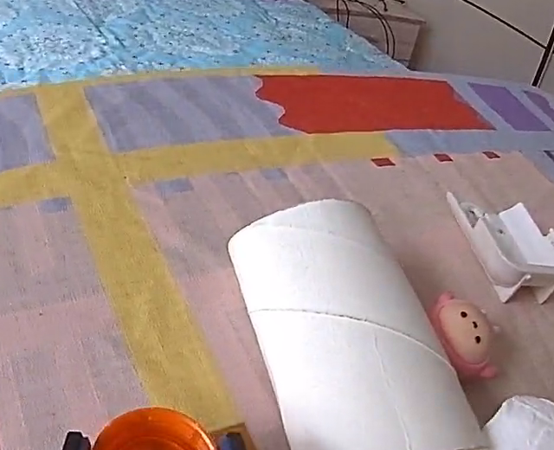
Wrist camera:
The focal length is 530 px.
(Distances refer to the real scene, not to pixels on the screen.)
The estimated distance from the spot at pixel (x=551, y=300) to the spot at pixel (x=411, y=248) is 8 cm.
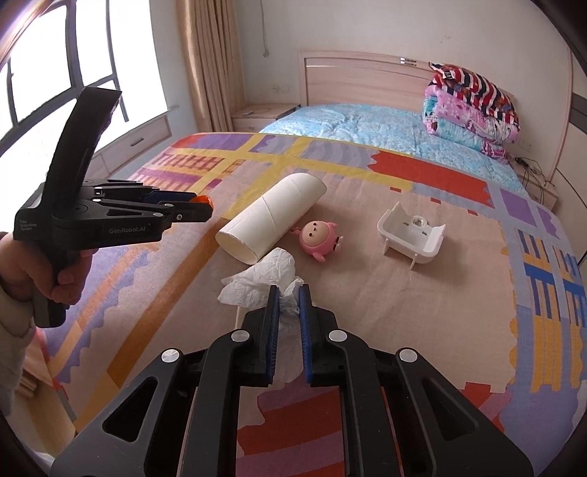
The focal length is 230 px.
The estimated distance from the spot at pixel (x=445, y=200) to the spot at pixel (x=321, y=57) is 182 cm.
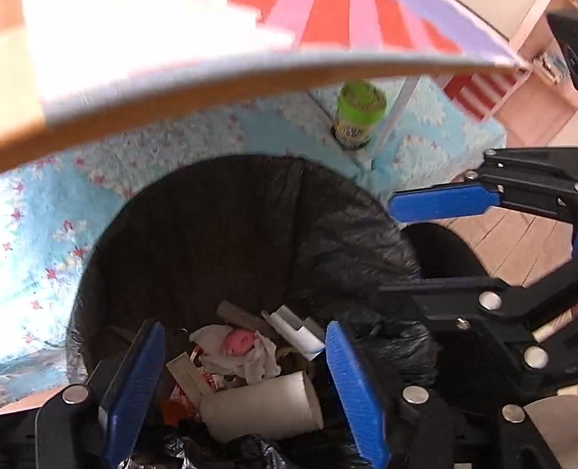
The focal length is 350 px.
The estimated distance from the spot at pixel (x=500, y=32) to the spot at pixel (x=11, y=41) is 185 cm.
